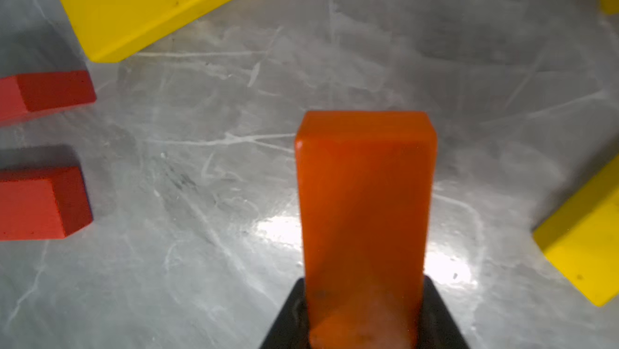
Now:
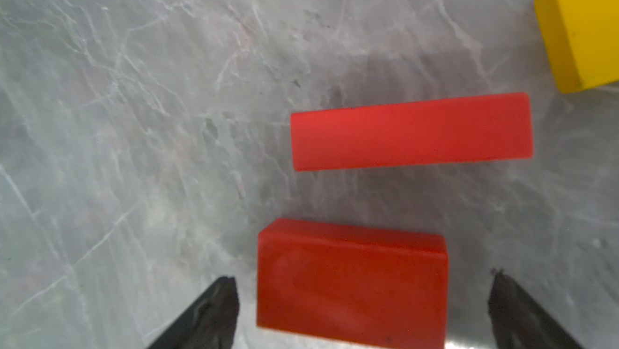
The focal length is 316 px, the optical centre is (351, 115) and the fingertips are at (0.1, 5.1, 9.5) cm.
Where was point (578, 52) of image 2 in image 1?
[80, 38]
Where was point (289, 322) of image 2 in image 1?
out of view
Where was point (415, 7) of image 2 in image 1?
[25, 14]
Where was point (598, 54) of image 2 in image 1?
[94, 38]
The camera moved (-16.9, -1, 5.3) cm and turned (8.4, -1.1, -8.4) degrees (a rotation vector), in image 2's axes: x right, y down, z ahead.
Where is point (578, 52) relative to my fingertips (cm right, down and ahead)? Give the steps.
Same point in image 1: (80, 38)
Lens distortion: small
Corrected for the turn = (80, 38) rotated by (-8.4, 1.1, 8.4) degrees = (109, 50)
Shift in x = 109 - 578 = -469 px
Pixels from centre = 109 - 351 = -242 px
Depth = (focal length * move right - pixels from centre * move ahead) / shift = (316 * (-16.9) - (-242) * 5.3) / (-469) = (-5340.4 - (-1282.6)) / (-469) = -4057.8 / (-469) = 8.7 cm
Right of the camera = (x - centre x) * depth / focal length = (578 - 351) * 8.7 / 316 = 6.2 cm
Down from the camera = (y - centre y) * depth / focal length = (52 - 115) * 8.7 / 316 = -1.7 cm
Offset = (right, down, depth) - fingertips = (6.2, -1.7, 8.7) - (0.1, 5.1, 9.5) = (6.1, -6.8, -0.8) cm
Between the fingers? no
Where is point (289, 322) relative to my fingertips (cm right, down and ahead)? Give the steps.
Same point in image 1: out of view, so can't triangulate
Depth: about 9.8 cm
Right of the camera: about -1.9 cm
Down from the camera: about 6.0 cm
Offset = (right, down, depth) - fingertips = (-1.9, 6.0, 9.8) - (0.1, 5.1, 9.5) = (-2.0, 0.9, 0.3) cm
Between the fingers? yes
